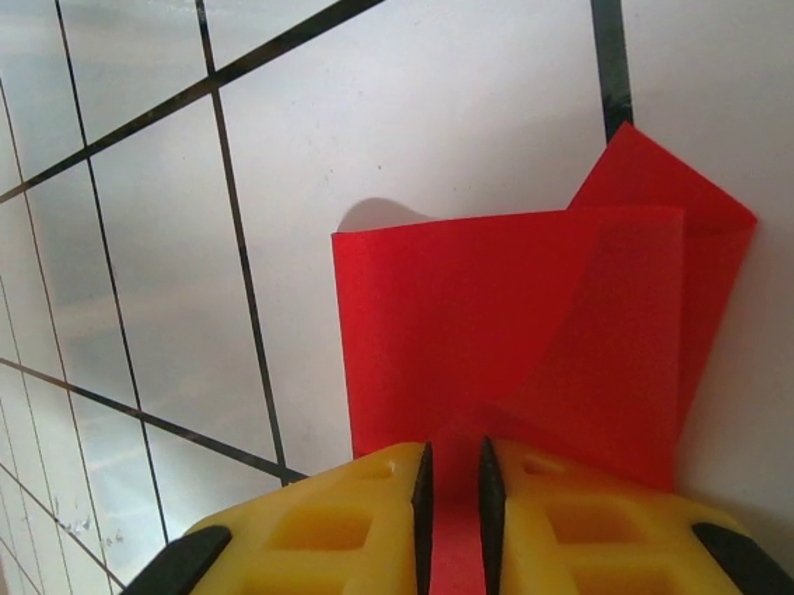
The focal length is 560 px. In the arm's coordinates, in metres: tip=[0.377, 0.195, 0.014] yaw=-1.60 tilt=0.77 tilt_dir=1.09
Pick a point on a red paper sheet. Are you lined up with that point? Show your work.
Red paper sheet: at (555, 332)
Going straight down, the gripper lands at: (464, 466)
Error right in the image ≈ 0.017 m
Error up in the image ≈ 0.027 m
Image right, in the arm's axes = (cos(yaw), sin(yaw)) = (cos(-1.60), sin(-1.60)) = (-0.029, -1.000)
Image up, in the arm's axes = (-sin(yaw), cos(yaw)) = (1.000, -0.029)
Move = error right × image right + error up × image up = 0.017 × (-0.029, -1.000) + 0.027 × (1.000, -0.029) = (0.027, -0.018) m
Goal = tip + move = (0.377, 0.195) + (0.027, -0.018) = (0.404, 0.177) m
Distance to move = √(0.027² + (-0.018)²) = 0.032 m
Lined up (within 0.02 m)? 0.032 ≥ 0.02, so no
